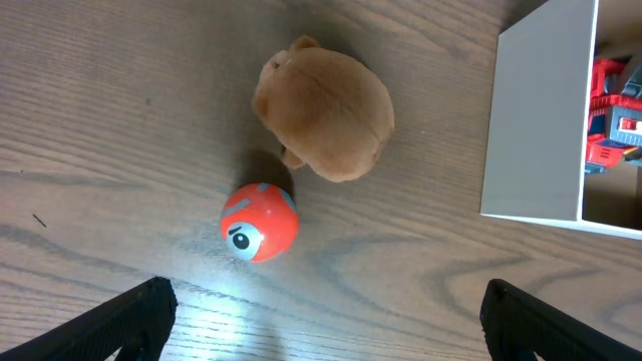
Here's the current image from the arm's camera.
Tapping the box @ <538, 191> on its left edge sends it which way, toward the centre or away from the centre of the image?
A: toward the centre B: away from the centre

B

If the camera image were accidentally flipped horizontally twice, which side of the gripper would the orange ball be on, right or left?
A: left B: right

A

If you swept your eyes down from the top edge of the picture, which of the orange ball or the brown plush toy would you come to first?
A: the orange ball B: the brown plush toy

B

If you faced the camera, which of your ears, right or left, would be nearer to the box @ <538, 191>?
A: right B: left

B

